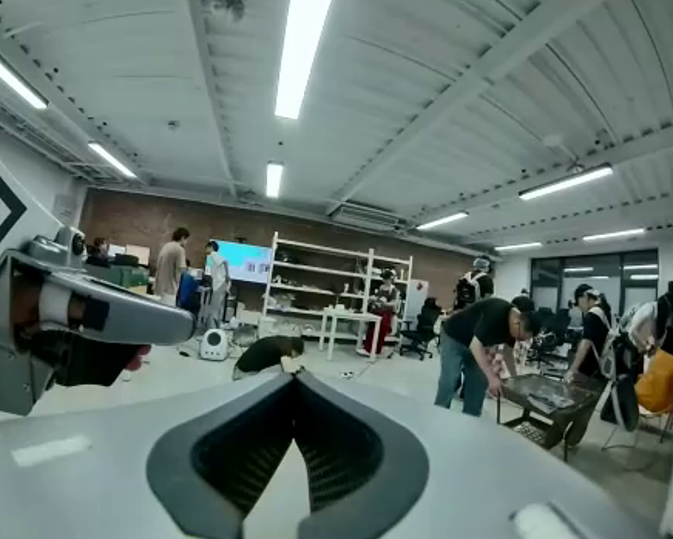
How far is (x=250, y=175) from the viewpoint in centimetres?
374.0

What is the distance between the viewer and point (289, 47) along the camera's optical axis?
41.05 inches

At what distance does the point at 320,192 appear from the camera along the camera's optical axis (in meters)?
4.33

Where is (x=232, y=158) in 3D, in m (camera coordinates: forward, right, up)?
(3.183, -1.601, 1.759)

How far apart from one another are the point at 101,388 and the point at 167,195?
4048 millimetres

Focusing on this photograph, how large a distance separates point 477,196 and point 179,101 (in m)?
4.49

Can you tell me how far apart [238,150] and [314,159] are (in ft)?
3.73

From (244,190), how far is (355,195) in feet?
7.31

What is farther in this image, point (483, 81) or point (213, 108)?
point (213, 108)

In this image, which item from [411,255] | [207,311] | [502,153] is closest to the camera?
[502,153]

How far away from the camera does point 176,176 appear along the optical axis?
3.62 meters

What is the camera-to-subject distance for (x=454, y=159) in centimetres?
276.6

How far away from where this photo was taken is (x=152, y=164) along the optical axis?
10.438 ft

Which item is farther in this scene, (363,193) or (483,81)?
(363,193)

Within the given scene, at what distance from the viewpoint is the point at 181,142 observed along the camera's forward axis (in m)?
2.63

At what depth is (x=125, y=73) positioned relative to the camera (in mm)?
1262

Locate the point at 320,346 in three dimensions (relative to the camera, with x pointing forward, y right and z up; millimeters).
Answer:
(4121, -272, -1403)

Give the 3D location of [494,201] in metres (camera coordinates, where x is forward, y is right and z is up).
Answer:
(3.309, 2.514, 1.026)

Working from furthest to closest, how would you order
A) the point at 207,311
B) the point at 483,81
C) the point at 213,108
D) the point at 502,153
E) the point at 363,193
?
the point at 363,193 > the point at 207,311 > the point at 502,153 > the point at 213,108 > the point at 483,81

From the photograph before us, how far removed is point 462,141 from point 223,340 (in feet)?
12.49

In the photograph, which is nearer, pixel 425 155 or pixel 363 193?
pixel 425 155

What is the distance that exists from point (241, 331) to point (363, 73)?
4.01m

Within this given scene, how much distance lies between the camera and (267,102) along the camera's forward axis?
2.03m
